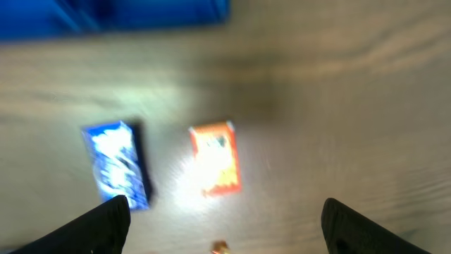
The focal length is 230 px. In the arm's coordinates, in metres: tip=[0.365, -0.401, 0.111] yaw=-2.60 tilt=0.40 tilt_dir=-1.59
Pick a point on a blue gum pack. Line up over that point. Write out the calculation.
Blue gum pack: at (115, 166)
Going straight down, the gripper lands at: (203, 154)
Error right in the image ~ -0.070 m
Error up in the image ~ -0.007 m
Image right, in the arm's axes = (cos(yaw), sin(yaw)) = (cos(-2.60), sin(-2.60)) = (-0.857, -0.516)
Image up, in the arm's axes = (-sin(yaw), cos(yaw)) = (0.516, -0.857)
Move = error right * image right + error up * image up = -0.070 * (-0.857, -0.516) + (-0.007) * (0.516, -0.857) = (0.056, 0.042) m
Goal = tip + move = (0.365, -0.401) + (0.056, 0.042) = (0.421, -0.359) m
Length of the move = sqrt(0.056**2 + 0.042**2) = 0.070 m
Lined up already (within 0.02 m)? 0.070 >= 0.02, so no
